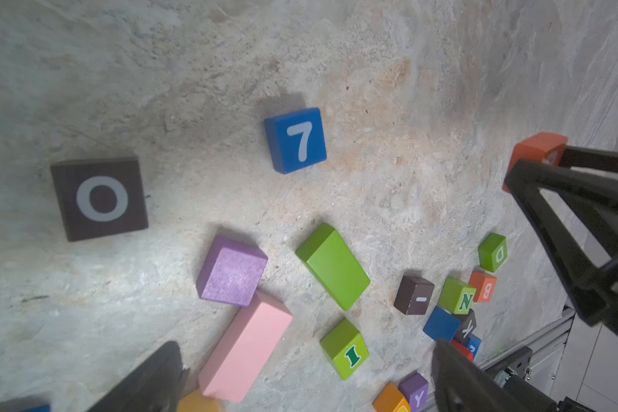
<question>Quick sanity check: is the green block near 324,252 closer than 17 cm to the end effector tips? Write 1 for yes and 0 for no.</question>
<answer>1</answer>
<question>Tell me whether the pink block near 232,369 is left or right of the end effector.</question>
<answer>left</answer>
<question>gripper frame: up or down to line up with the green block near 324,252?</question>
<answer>down</answer>
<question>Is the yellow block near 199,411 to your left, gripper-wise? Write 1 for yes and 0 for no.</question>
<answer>1</answer>
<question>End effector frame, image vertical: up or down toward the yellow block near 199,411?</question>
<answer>down</answer>
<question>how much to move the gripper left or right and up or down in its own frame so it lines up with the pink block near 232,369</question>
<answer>left by 4.6 cm, down by 7.1 cm</answer>
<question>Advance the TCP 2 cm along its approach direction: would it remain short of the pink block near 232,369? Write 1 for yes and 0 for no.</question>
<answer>1</answer>
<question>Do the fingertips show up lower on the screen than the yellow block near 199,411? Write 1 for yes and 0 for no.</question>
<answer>0</answer>
